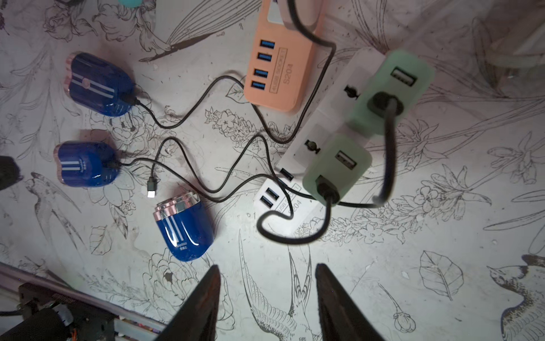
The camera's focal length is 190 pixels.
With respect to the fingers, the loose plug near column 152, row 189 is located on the left.
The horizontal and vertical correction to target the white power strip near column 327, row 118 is 48 mm to the right and 51 mm up.
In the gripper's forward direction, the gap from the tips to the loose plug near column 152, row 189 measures 141 mm.
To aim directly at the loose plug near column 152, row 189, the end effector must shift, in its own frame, down.
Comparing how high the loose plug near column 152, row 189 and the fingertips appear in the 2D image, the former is higher.
